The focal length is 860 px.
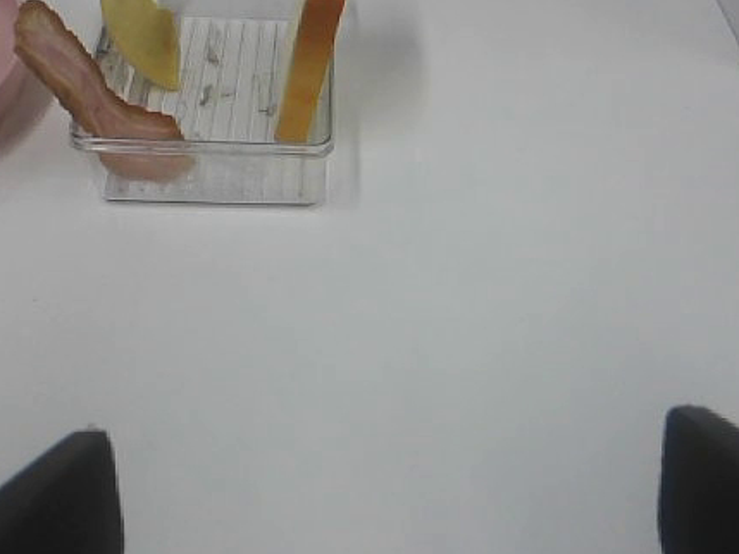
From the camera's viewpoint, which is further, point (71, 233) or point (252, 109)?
point (252, 109)

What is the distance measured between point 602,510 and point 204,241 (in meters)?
0.234

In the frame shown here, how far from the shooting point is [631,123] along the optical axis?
0.526 meters

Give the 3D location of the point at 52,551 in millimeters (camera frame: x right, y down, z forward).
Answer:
(-35, 31, 98)

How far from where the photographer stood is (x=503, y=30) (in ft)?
1.901

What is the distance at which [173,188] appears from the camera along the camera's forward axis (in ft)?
1.503

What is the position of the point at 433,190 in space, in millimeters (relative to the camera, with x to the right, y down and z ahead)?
(36, -49, 483)

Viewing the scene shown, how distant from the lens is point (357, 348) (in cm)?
41.3

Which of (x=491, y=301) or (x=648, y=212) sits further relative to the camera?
(x=648, y=212)

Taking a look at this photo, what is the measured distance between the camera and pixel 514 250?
0.457 meters

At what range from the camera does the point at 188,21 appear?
567 mm

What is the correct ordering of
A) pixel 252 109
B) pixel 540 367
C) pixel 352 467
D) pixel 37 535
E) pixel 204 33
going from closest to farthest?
1. pixel 37 535
2. pixel 352 467
3. pixel 540 367
4. pixel 252 109
5. pixel 204 33

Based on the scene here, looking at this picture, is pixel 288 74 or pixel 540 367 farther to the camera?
pixel 288 74

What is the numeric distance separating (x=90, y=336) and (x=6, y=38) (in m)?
0.228

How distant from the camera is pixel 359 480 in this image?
370 mm

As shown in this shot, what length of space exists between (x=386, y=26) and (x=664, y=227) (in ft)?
0.758

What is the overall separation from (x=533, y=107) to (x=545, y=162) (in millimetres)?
49

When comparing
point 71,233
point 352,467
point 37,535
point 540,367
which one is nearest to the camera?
point 37,535

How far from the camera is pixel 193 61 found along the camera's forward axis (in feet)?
1.778

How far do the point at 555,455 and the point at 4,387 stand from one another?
0.247m

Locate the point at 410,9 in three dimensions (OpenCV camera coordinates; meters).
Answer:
(0.028, -0.184, 0.588)

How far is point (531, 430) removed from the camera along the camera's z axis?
15.34 inches
